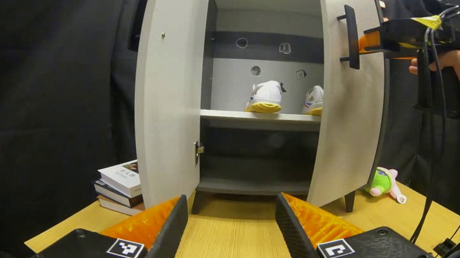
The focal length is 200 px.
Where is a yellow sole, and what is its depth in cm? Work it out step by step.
Location: (260, 106)
Edges: (248, 106), (280, 108)
Apparent size = sqrt((280 - 248)**2 + (108 - 106)**2) = 32 px
Actual size ~ 7.5 cm
Distance = focal length * actual size / apparent size = 200 * 7.5 / 32 = 46.9 cm
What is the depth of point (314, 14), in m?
0.692
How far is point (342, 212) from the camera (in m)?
0.471
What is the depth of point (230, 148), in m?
0.723
